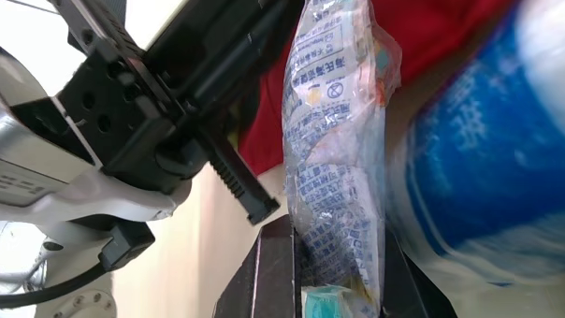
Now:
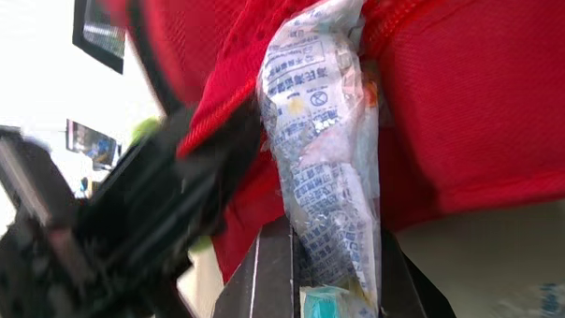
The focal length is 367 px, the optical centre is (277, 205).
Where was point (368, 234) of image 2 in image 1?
moved
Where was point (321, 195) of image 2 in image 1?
moved
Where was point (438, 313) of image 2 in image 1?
on the gripper
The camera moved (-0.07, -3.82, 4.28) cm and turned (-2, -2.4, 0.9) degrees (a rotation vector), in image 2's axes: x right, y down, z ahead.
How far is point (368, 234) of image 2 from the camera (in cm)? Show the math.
In image 1: it moved, so can't triangulate
Estimated depth ≈ 6.3 cm
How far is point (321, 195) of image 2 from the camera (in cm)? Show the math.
In image 1: it moved, so can't triangulate
Estimated depth ≈ 6.8 cm
